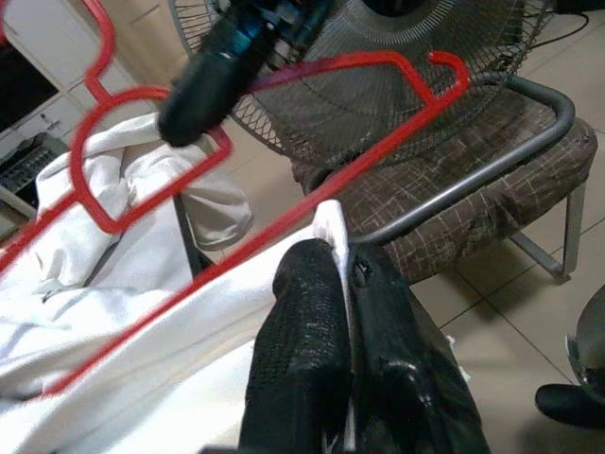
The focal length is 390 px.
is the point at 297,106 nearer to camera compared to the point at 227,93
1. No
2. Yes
1
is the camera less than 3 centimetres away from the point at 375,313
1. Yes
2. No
2
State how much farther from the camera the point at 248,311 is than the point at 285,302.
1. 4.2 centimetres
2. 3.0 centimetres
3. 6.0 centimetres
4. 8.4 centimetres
1
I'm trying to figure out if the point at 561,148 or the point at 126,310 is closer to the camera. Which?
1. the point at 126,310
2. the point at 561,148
1
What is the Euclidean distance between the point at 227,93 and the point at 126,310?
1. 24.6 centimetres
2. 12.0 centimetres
2
